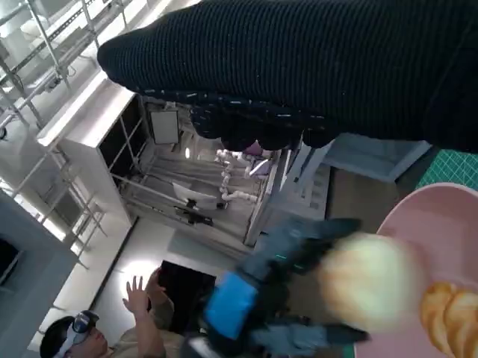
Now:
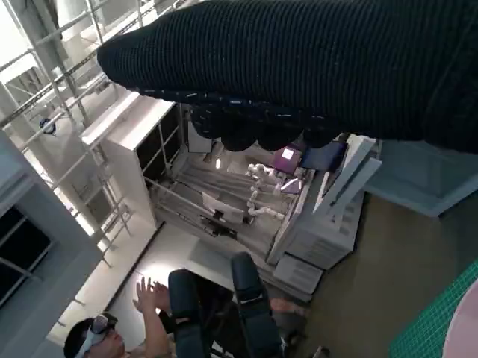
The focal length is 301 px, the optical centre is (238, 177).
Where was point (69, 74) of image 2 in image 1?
[13, 73]
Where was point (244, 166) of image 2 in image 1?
[213, 153]
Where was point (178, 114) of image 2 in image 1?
[139, 106]
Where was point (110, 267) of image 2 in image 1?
[87, 269]
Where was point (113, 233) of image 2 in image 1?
[86, 235]
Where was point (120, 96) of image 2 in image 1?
[74, 93]
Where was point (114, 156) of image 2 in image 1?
[77, 156]
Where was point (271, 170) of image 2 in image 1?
[239, 154]
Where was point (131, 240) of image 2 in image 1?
[107, 239]
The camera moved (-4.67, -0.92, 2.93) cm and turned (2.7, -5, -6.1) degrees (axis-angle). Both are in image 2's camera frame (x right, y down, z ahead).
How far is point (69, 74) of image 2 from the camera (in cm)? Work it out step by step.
In image 1: (13, 73)
Lens distortion: small
Corrected for the turn = (13, 73) rotated by (-2.7, 5, 6.1) degrees = (65, 74)
Shift in x = 65 - 69 = -4 px, too small to triangulate
Depth by eye ≈ 243.1 cm
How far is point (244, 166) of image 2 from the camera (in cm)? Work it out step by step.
In image 1: (213, 153)
Lens distortion: small
Corrected for the turn = (213, 153) rotated by (-2.7, 5, 6.1) degrees = (241, 166)
Shift in x = 241 - 244 = -3 px, too small to triangulate
Depth by eye ≈ 486.9 cm
